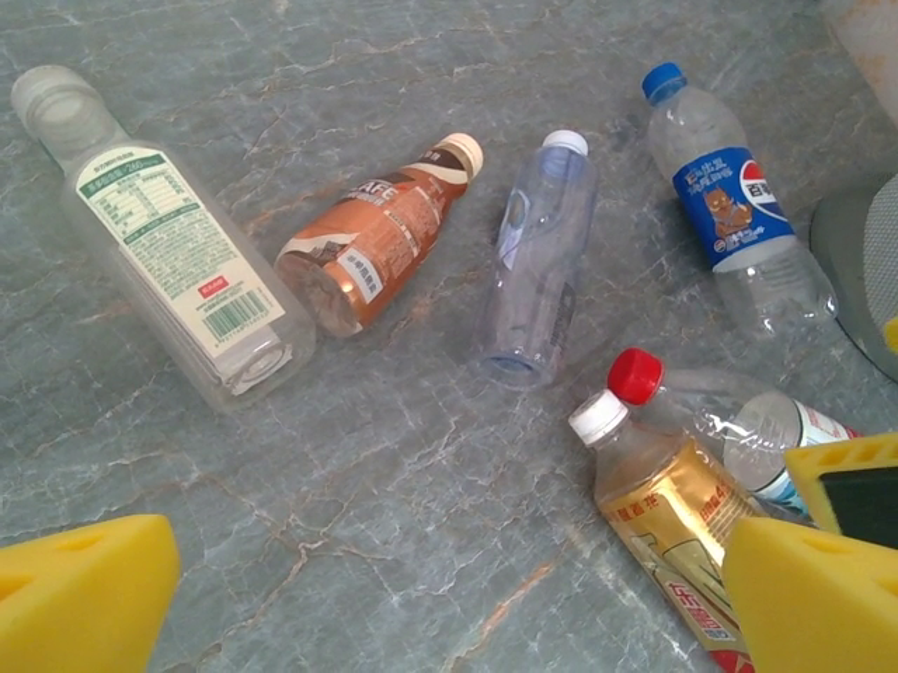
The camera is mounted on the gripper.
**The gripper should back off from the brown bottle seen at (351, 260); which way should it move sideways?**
right

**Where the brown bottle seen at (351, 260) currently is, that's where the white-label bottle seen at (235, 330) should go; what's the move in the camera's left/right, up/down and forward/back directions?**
right: 1.8 inches, up: 1.4 inches, forward: 1.3 inches

